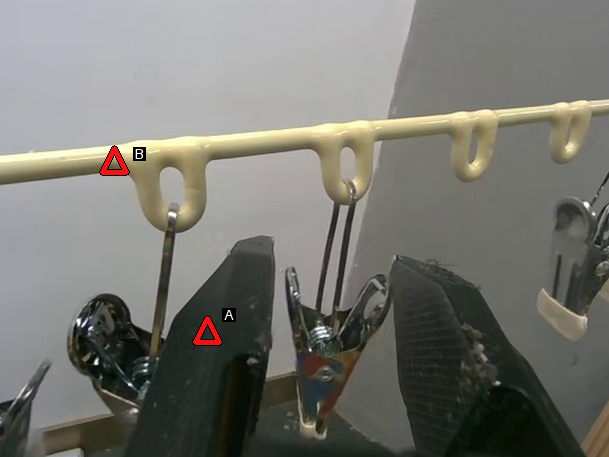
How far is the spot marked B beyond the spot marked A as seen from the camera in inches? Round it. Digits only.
1
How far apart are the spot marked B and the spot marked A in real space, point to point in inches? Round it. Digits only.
2
